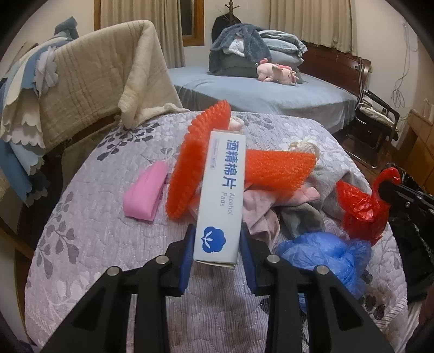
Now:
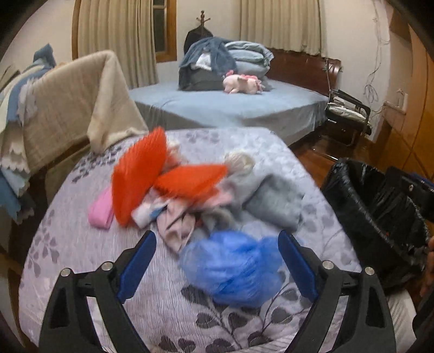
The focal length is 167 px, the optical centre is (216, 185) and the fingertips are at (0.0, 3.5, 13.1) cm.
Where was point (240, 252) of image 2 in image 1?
[338, 256]
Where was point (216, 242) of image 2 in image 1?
[313, 245]
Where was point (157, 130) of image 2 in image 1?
[224, 102]
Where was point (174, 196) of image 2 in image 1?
[248, 187]
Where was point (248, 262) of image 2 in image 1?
[347, 268]
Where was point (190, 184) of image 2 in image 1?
[282, 173]
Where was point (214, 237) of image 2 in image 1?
[307, 239]
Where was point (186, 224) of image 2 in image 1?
[271, 221]
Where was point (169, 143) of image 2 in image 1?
[231, 120]
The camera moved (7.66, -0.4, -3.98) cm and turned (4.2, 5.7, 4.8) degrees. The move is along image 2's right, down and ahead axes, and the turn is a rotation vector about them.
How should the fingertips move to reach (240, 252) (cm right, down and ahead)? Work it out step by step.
In image 1: (338, 256)
Lens distortion: too large to triangulate
Depth by eye ≈ 15.2 cm
Right of the camera ≈ 2.4 cm
Down from the camera ≈ 6.5 cm
Offset = (right, down, depth) - fingertips = (2.4, 6.5, 15.2) - (0.0, 3.5, 13.1) = (2.4, 3.0, 2.1) cm
Between the fingers? no
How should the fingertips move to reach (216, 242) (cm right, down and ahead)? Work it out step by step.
In image 1: (313, 245)
Lens distortion: too large to triangulate
Depth by eye ≈ 15.9 cm
Right of the camera ≈ 0.0 cm
Down from the camera ≈ 5.7 cm
Offset = (right, down, depth) - fingertips = (0.0, 5.7, 15.9) - (0.0, 3.5, 13.1) = (0.0, 2.2, 2.8) cm
Between the fingers? no
